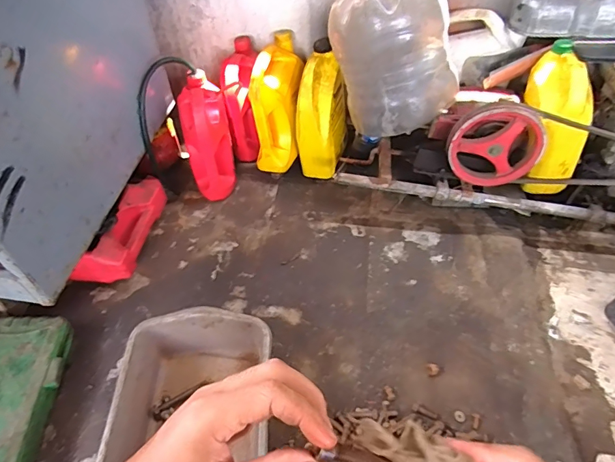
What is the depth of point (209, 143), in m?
1.067
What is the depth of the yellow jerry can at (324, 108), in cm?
114.7
